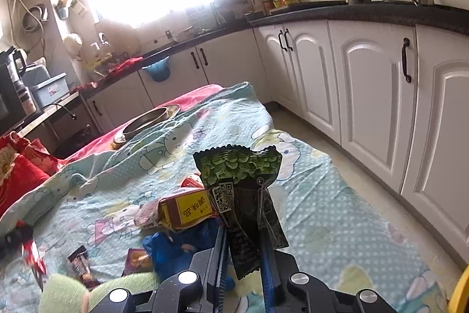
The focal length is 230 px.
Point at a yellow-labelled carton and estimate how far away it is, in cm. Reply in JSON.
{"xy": [186, 209], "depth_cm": 17.7}
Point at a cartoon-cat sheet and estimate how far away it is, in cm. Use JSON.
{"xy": [336, 217], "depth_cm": 19.5}
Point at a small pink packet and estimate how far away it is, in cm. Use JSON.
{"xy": [136, 259], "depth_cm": 18.7}
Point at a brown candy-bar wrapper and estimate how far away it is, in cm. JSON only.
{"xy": [79, 264], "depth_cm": 20.8}
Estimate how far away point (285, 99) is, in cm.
145.0
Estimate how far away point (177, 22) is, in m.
1.577
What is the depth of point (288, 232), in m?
0.200
